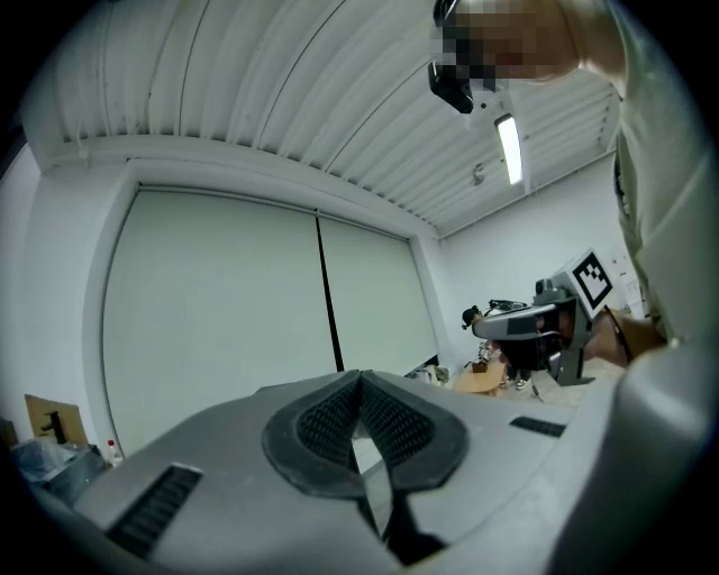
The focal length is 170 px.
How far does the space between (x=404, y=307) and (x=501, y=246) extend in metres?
2.16

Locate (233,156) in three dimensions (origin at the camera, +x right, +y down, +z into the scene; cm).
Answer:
(-110.2, -114.4, 105.5)

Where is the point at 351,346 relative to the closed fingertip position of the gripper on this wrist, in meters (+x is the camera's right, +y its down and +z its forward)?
(-0.087, 0.506, 1.441)

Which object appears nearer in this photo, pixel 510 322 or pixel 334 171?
pixel 510 322

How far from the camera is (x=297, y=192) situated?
151.0 cm

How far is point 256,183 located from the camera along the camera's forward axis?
49.83 inches

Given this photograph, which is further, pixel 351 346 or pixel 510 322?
pixel 351 346

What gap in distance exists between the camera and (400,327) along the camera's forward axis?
207.0 centimetres

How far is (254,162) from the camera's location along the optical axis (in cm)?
118.7

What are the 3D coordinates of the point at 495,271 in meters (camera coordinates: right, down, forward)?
(2.431, -0.288, 2.544)

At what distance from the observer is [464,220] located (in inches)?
111.92

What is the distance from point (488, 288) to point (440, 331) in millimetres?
1264

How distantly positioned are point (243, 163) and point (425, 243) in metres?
2.83

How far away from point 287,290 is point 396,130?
73.65 inches

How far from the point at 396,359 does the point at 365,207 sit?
75.38 inches

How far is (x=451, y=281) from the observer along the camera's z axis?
310.1 cm

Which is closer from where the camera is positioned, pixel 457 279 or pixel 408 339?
pixel 408 339

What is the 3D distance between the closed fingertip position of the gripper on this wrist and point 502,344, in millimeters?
183

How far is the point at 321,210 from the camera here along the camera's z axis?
1.84m

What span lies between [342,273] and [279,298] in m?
0.70

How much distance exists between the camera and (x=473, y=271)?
9.329 feet

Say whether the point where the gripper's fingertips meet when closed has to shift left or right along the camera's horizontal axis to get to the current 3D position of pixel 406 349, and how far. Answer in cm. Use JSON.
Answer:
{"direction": "right", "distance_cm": 57.6}

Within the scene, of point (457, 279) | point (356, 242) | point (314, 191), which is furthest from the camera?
point (457, 279)

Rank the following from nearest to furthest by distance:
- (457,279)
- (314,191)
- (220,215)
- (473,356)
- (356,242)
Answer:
(220,215)
(314,191)
(356,242)
(473,356)
(457,279)

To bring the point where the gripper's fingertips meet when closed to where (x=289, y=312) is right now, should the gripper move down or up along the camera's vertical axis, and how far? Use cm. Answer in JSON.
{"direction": "down", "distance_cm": 15.2}

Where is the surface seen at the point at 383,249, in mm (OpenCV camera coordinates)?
(347, -538, 2382)

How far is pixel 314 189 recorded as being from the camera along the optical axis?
160.8 centimetres
